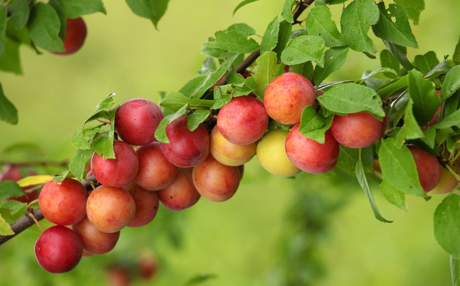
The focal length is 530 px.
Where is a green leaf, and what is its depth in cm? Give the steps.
Position in the image: (352, 100)
Edge pixels: (318, 96), (381, 104)
Apparent size = √((381 − 318)² + (104 − 96)²) = 64 px
Physical size ≈ 3.5 cm
Distance = focal length × physical size ÷ apparent size = 530 × 3.5 ÷ 64 = 29.0 cm
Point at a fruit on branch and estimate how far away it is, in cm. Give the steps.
Position in the image: (312, 151)
Edge pixels: (285, 143), (336, 160)
Apparent size = √((336 − 285)² + (160 − 143)²) = 54 px
Physical size ≈ 3.2 cm
Distance = focal length × physical size ÷ apparent size = 530 × 3.2 ÷ 54 = 31.4 cm
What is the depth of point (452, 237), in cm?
29.1
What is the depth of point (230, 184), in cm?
38.1
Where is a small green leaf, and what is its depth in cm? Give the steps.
Position in the image: (304, 50)
Edge pixels: (281, 54), (324, 46)
Apparent size = √((324 − 281)² + (54 − 46)²) = 44 px
Physical size ≈ 2.7 cm
Distance = focal length × physical size ÷ apparent size = 530 × 2.7 ÷ 44 = 32.5 cm
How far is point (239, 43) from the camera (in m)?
0.365
